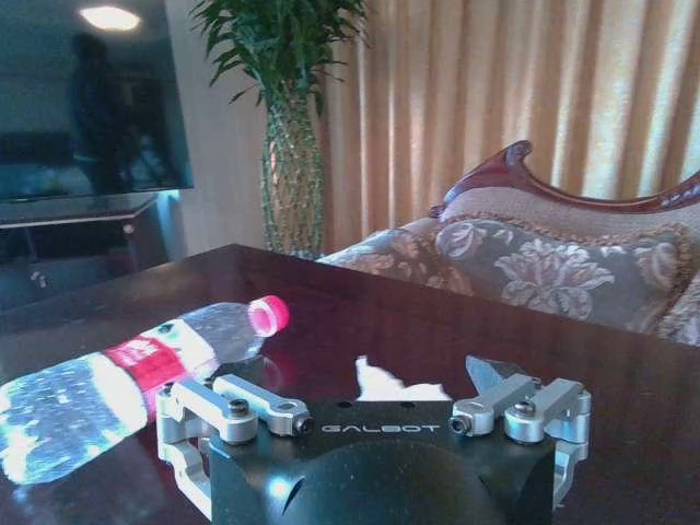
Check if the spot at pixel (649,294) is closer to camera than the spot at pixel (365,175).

Yes.

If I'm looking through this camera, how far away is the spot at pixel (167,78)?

About 2.08m.

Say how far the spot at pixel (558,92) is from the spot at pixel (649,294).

About 1.09m.

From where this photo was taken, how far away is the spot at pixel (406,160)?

About 2.38m.

